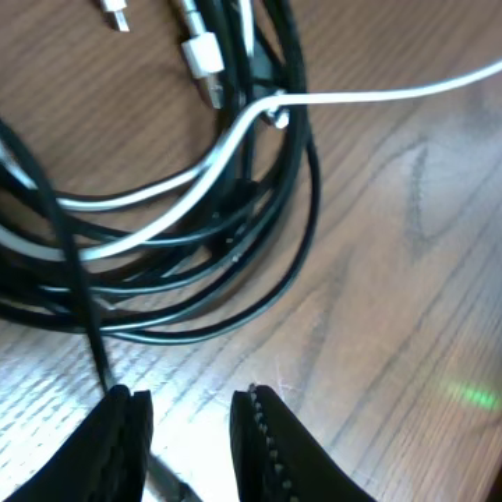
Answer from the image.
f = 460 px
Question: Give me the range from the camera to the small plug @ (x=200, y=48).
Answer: 6.4 inches

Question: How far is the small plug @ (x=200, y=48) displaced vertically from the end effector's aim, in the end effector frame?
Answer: 2.6 inches up

